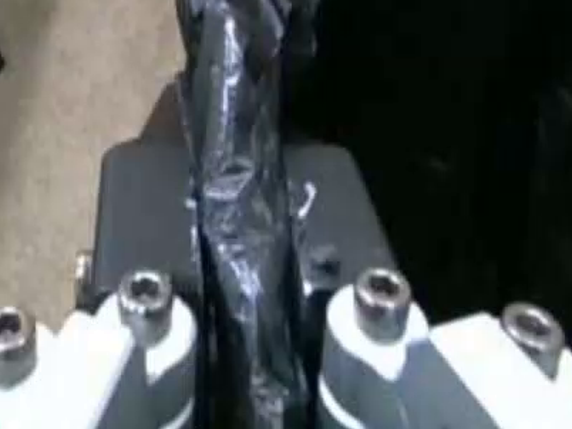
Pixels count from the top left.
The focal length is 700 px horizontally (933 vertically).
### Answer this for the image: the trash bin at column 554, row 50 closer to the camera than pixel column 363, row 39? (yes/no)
no

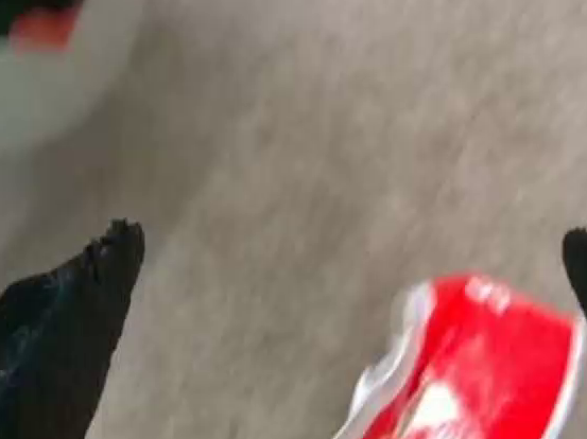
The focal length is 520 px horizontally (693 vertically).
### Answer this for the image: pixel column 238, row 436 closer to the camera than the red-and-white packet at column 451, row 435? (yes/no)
no

